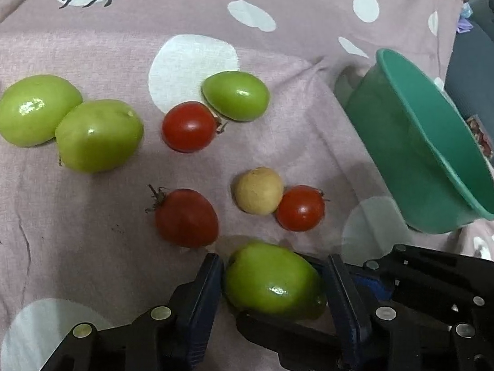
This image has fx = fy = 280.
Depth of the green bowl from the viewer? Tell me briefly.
Looks like 12.7 inches.

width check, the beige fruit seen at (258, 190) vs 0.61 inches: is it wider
yep

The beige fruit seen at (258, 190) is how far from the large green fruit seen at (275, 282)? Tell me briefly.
About 2.1 inches apart.

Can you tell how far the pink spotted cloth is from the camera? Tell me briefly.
Estimated at 3.7 inches.

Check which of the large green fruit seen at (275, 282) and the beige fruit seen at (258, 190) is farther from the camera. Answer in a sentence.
That's the beige fruit.

